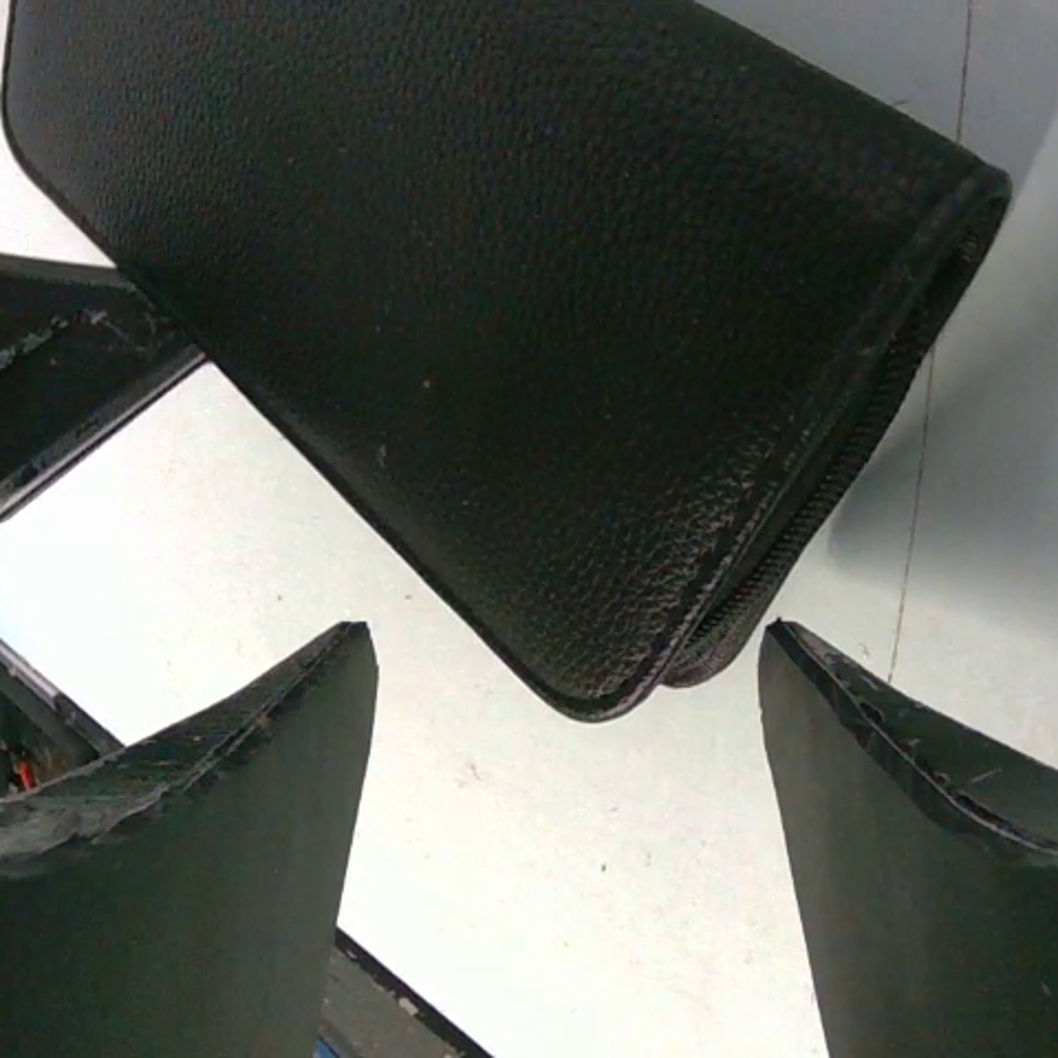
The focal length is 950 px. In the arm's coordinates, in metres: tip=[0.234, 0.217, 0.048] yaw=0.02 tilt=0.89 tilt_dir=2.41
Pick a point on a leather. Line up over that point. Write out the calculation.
Leather: pixel (558, 252)
Spot straight below the gripper: (588, 631)
Error right in the picture: about -0.009 m
Error up in the picture: about 0.058 m
Picture right, in the arm's axes = (cos(yaw), sin(yaw)) = (cos(0.02), sin(0.02)) = (1.000, 0.020)
Picture up, in the arm's axes = (-sin(yaw), cos(yaw)) = (-0.020, 1.000)
Move = error right * picture right + error up * picture up = -0.009 * (1.000, 0.020) + 0.058 * (-0.020, 1.000) = (-0.010, 0.058) m
Target = tip + move = (0.234, 0.217) + (-0.010, 0.058) = (0.224, 0.275) m
Distance to move = sqrt((-0.010)^2 + 0.058^2) = 0.059 m
Lined up before the move (within 0.02 m)? 0.059 >= 0.02, so no
